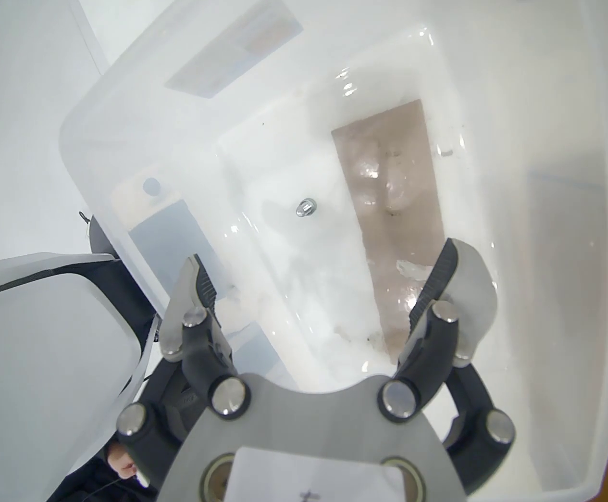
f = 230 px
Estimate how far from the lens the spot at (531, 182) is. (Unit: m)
Depth: 0.133 metres.
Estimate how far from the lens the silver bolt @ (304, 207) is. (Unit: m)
Depth: 0.176 metres.
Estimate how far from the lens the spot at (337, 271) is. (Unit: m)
Depth: 0.195 metres.
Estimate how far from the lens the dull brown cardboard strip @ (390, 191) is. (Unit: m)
Depth: 0.158 metres.
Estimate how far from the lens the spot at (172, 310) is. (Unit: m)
Depth: 0.091 metres.
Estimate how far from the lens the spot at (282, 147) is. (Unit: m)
Depth: 0.165 metres.
